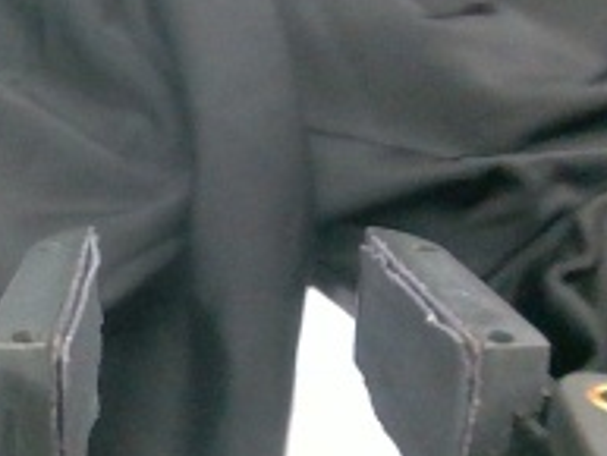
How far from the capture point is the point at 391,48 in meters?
0.174

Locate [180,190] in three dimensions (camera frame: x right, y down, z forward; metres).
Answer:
(-0.027, -0.008, 0.151)

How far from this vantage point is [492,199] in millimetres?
153

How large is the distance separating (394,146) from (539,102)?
34mm

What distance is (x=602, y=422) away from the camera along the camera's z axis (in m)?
0.068

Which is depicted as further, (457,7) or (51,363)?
(457,7)

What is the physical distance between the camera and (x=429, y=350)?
0.267ft

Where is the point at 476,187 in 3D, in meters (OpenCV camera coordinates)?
(0.035, -0.009, 0.154)

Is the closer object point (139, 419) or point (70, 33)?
point (139, 419)

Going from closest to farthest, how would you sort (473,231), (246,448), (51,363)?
(51,363), (246,448), (473,231)

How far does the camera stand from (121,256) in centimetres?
13.4

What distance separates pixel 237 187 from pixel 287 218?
0.013 metres

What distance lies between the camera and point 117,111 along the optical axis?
0.164m

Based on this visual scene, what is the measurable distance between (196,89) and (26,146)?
4.2cm

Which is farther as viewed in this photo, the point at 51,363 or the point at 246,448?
the point at 246,448

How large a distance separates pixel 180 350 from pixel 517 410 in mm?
67

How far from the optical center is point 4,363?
6.5cm

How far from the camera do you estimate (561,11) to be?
0.195 meters

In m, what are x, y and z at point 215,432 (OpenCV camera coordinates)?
(-0.015, 0.034, 0.113)

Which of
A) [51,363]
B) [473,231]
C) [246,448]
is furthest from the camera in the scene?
[473,231]

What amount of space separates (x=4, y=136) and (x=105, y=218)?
3.5 cm

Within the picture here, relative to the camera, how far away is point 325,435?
0.379 feet

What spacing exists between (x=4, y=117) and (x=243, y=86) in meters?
0.058
